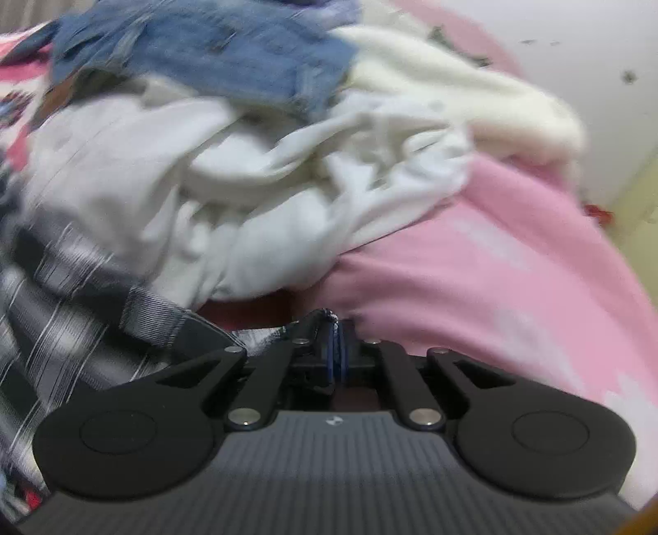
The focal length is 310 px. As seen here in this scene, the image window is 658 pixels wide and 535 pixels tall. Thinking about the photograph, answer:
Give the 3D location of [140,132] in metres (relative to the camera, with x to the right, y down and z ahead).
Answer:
(-0.123, -0.086, 0.154)

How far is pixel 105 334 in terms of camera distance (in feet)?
0.419

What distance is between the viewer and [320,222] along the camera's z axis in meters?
0.181

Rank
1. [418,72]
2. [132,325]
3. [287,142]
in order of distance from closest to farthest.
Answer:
[132,325] < [287,142] < [418,72]

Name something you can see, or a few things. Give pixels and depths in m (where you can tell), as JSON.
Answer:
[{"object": "jeans", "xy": [205, 50], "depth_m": 0.179}, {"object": "plaid garment", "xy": [82, 287]}]

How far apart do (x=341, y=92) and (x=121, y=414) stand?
0.875ft

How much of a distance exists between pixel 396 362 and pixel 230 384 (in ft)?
0.152

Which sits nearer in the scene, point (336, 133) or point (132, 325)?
point (132, 325)

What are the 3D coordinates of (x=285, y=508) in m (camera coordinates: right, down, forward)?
(-0.008, 0.037, 0.037)

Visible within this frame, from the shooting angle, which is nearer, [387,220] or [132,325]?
[132,325]

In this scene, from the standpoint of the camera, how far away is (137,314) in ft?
0.473

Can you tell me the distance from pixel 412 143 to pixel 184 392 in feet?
0.675

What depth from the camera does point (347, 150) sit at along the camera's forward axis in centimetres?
19.6

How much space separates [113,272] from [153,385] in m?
0.119

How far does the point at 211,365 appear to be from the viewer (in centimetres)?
7.9

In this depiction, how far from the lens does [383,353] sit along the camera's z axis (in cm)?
9.1

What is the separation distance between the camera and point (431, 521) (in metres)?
0.033

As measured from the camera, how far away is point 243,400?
0.209ft
